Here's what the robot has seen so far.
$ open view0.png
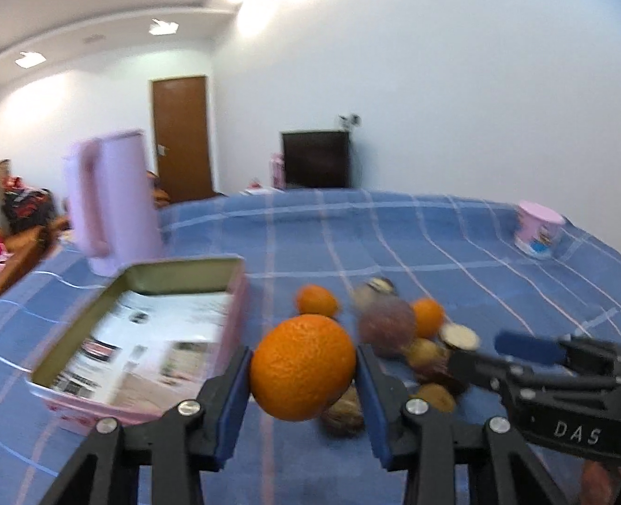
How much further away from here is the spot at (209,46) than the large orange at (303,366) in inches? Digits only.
133.4
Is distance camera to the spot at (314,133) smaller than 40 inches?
No
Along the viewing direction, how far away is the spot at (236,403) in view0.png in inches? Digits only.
3.2
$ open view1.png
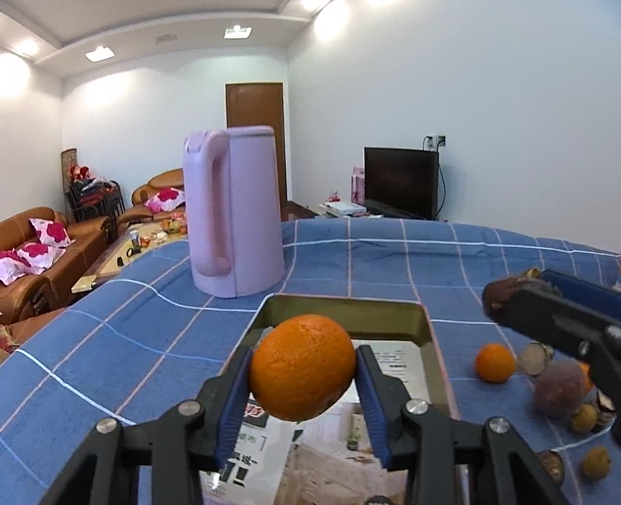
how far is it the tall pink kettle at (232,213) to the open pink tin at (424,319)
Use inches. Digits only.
9.4
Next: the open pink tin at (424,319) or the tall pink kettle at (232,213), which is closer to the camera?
open pink tin
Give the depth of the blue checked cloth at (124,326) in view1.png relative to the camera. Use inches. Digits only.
10.3
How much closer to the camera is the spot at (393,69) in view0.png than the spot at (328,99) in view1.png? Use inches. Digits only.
60.7
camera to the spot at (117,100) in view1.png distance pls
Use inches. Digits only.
118.7
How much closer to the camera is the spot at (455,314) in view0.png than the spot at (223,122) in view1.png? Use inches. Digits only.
139.3
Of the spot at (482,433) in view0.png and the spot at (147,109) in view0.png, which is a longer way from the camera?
spot at (147,109) in view0.png
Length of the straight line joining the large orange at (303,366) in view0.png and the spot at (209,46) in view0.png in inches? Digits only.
197.6
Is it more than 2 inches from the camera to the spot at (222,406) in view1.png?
Yes
